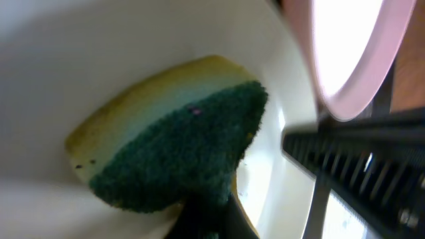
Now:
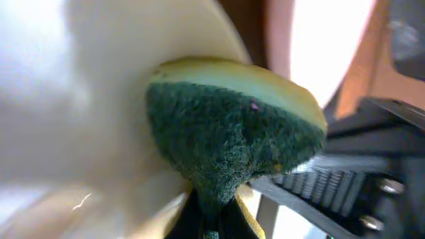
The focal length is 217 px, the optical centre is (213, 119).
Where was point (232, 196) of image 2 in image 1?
on the gripper
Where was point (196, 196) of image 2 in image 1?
on the gripper
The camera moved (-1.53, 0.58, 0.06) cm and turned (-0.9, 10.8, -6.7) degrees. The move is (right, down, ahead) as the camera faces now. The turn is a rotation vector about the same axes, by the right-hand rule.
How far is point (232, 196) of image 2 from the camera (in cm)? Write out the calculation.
Match in image 1: it moves with the camera, so can't triangulate
Estimated depth ≈ 8.0 cm
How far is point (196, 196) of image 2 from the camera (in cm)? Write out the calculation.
Match in image 1: it moves with the camera, so can't triangulate
Estimated depth ≈ 8.3 cm
